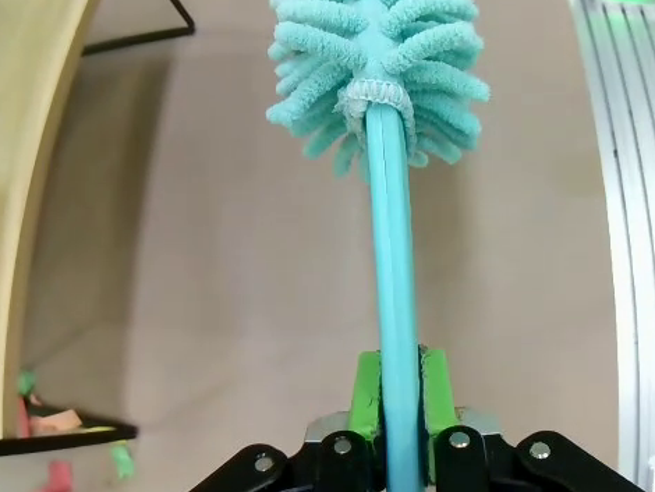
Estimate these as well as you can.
Measured in 3D, the distance from point (x=198, y=34) to point (x=558, y=462) is 20.4 inches.
As for point (x=489, y=6) and point (x=149, y=29), the farther away is point (x=149, y=29).
Point (x=198, y=34) is at a depth of 19.3 inches.
